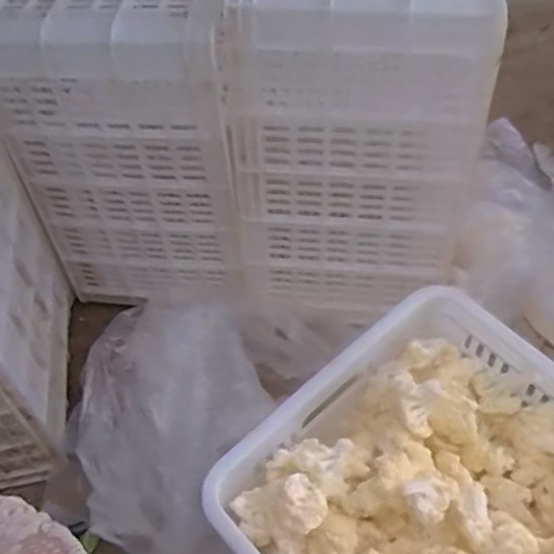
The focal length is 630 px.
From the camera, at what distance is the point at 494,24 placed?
61.5 cm

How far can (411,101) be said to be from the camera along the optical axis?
68.4 centimetres

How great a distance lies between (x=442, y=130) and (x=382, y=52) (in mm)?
120

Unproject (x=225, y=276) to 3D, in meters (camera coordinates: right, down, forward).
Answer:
(-0.077, -0.001, 0.942)

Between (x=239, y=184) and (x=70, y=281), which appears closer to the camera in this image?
(x=239, y=184)

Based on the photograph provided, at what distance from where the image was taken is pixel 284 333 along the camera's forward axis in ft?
2.85

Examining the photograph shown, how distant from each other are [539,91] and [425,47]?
0.82m

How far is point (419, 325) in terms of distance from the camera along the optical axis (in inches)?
27.40

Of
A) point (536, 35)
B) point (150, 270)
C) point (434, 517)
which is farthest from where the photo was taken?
point (536, 35)

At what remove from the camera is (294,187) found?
78.2 cm

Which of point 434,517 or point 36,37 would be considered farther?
point 36,37

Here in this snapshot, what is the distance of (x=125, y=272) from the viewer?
95.4 cm

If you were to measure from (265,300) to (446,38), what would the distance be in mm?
470

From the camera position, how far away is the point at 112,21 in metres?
0.68

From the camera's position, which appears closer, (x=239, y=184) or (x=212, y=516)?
(x=212, y=516)

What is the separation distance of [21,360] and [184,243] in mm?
272

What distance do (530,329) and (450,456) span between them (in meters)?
0.20

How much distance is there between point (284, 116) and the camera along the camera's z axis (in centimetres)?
73.6

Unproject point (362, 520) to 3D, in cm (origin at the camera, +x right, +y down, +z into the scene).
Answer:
(7.9, 22.5, 59.5)

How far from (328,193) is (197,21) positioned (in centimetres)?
25.8

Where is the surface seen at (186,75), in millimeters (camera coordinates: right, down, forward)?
(-101, -225, 689)

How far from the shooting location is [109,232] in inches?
35.05

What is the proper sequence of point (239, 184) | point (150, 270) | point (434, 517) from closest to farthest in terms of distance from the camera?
1. point (434, 517)
2. point (239, 184)
3. point (150, 270)
